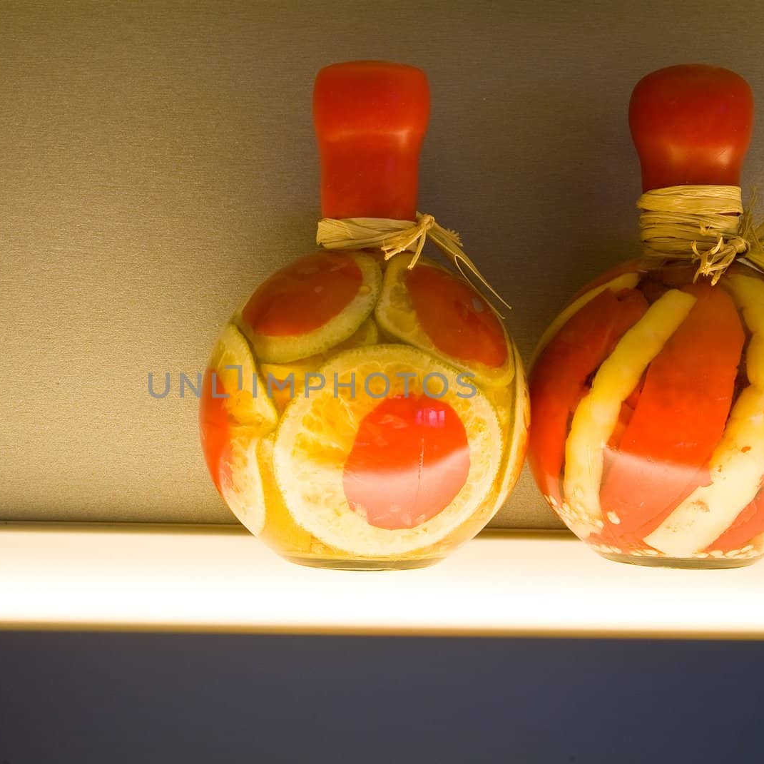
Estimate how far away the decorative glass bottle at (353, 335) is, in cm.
53.0
